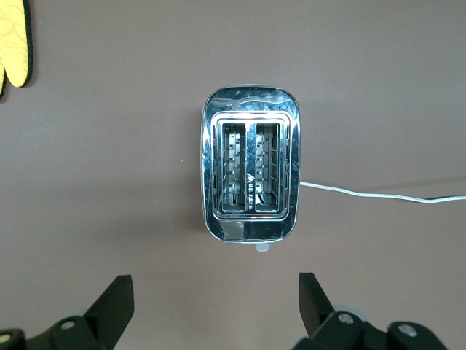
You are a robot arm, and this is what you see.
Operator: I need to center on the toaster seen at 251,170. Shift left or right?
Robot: Right.
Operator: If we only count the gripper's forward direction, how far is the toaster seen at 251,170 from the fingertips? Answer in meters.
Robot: ~0.279 m.
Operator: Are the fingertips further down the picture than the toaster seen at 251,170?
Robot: Yes.
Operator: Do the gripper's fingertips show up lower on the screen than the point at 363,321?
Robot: No.
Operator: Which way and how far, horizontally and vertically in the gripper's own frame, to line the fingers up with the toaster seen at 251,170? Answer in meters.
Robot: Right 0.039 m, up 0.036 m.
